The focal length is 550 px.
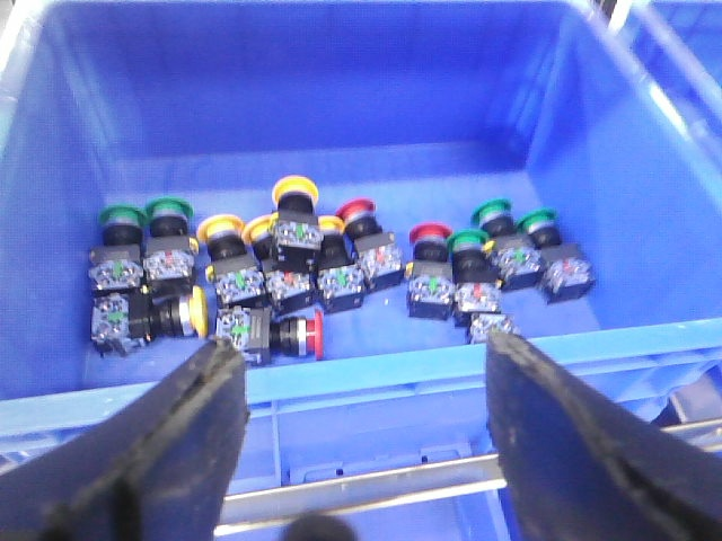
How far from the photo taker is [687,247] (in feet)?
1.18

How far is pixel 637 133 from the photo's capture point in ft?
1.30

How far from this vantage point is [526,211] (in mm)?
526

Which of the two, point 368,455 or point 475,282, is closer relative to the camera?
point 368,455

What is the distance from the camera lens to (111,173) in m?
0.49

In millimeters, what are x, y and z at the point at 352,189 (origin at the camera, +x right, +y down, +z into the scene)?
(-9, -54, 522)

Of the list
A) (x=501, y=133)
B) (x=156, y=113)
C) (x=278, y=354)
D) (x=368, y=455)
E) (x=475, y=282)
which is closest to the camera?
(x=368, y=455)

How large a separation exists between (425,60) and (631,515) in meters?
0.46

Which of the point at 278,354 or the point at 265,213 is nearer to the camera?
the point at 278,354

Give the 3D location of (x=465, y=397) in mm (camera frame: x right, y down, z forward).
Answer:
(55, 80, 298)

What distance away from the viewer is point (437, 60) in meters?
0.48

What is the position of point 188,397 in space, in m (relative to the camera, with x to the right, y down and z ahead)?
(-0.027, 0.023, 0.086)

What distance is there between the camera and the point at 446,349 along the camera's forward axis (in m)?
0.26

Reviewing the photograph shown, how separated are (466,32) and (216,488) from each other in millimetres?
445

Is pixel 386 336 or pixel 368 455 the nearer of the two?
pixel 368 455

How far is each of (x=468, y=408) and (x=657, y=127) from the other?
228 millimetres

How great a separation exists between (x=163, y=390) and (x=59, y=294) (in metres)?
0.31

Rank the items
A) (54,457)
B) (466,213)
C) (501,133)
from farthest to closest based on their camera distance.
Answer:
(501,133) → (466,213) → (54,457)

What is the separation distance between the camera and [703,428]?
39.4 centimetres

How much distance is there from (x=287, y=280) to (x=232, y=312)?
48 mm

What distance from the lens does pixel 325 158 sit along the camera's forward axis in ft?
1.77

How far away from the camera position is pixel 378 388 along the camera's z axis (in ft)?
0.86

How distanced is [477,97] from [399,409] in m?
0.33
